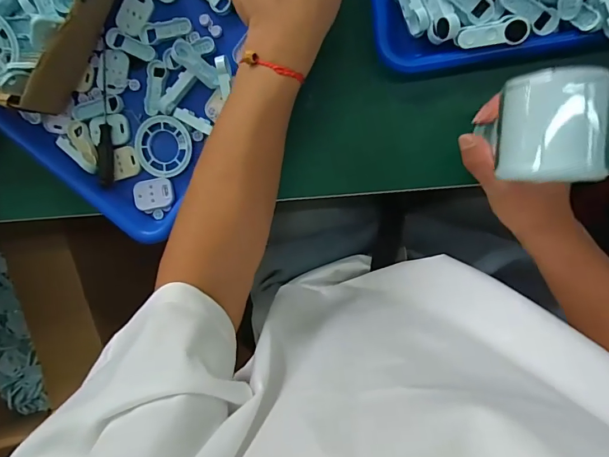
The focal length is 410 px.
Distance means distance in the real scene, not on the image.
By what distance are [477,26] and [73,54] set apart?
1.139 ft

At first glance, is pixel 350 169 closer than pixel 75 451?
No

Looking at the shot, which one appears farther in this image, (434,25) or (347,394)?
(434,25)

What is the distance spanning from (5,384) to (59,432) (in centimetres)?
76.1

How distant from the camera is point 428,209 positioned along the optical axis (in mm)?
469

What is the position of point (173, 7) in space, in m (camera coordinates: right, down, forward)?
(-0.121, -0.205, 0.380)

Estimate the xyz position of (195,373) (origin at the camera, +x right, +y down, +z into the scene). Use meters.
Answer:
(-0.059, 0.078, 0.222)

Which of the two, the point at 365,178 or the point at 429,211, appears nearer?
the point at 365,178

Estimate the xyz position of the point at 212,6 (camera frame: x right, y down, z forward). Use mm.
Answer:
(-84, -203, 375)

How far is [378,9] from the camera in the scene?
340mm

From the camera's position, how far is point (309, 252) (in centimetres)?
49.2

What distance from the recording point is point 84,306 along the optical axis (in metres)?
0.625

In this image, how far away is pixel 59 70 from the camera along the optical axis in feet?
1.172

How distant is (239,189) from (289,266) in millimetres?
220

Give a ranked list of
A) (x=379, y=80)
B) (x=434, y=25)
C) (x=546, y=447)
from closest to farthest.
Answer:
(x=546, y=447) → (x=434, y=25) → (x=379, y=80)

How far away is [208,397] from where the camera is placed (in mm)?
217

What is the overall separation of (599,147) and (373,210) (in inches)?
10.30

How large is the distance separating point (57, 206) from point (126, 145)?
0.570 feet

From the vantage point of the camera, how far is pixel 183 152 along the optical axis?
0.393 m

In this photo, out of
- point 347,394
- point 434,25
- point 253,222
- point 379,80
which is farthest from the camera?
point 379,80

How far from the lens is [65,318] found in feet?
2.071

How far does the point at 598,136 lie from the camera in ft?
0.768

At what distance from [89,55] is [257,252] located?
0.261m
